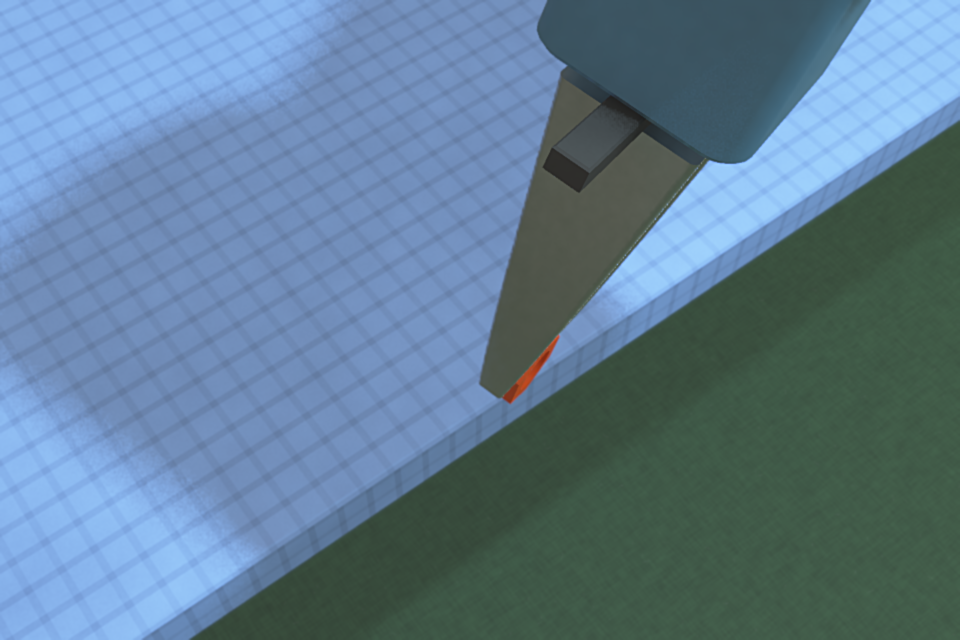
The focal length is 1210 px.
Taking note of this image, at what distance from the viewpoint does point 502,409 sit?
495mm

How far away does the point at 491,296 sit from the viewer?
51.2 cm

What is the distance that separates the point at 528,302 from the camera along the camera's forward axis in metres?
0.279

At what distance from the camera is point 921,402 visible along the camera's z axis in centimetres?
139.3

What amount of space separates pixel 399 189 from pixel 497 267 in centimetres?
6.1

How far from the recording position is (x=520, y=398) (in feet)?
1.638

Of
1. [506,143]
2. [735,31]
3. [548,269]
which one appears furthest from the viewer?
[506,143]

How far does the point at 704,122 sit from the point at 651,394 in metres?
1.193

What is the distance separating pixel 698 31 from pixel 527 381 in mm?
134

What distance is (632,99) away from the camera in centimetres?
22.3

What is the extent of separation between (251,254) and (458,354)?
0.103m

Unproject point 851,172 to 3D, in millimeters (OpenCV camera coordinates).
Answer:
(172, -68, 560)

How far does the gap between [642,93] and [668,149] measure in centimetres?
1.6

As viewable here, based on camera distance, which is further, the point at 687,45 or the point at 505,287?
the point at 505,287

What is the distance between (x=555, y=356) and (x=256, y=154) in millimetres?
171

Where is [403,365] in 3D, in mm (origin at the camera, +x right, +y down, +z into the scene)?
(-31, 19, 493)

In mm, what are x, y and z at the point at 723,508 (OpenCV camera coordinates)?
(266, 206, 1319)

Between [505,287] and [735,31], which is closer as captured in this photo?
[735,31]

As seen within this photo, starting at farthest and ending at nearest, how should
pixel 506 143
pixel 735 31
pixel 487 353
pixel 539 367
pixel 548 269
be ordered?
1. pixel 506 143
2. pixel 539 367
3. pixel 487 353
4. pixel 548 269
5. pixel 735 31

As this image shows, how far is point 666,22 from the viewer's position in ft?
0.693

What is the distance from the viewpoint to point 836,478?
1340mm

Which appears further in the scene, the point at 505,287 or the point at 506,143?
the point at 506,143

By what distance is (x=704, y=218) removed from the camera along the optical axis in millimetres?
536
